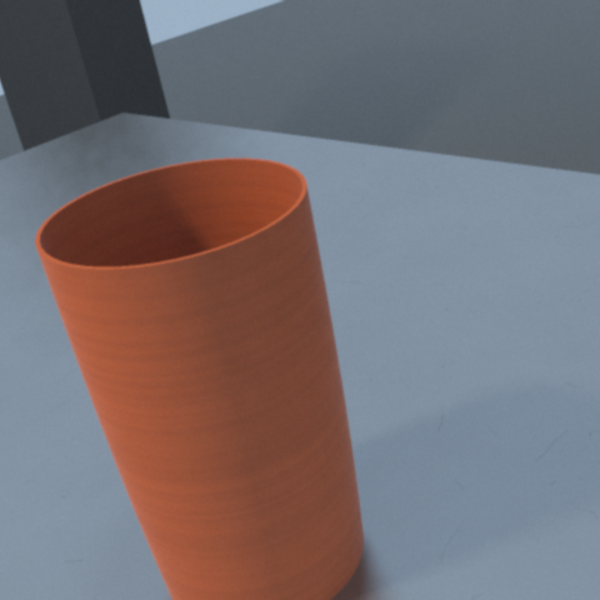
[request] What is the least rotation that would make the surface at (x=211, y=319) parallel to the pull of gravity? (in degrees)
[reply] 0°
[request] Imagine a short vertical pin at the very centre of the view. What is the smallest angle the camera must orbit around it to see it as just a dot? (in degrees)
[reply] 63°
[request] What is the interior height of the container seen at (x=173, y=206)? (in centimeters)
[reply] 12 cm
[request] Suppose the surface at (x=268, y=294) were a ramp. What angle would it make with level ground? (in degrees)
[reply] 90°
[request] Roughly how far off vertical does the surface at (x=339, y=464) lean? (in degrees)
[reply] 2°
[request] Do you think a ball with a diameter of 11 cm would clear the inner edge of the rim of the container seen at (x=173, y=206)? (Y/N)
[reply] N
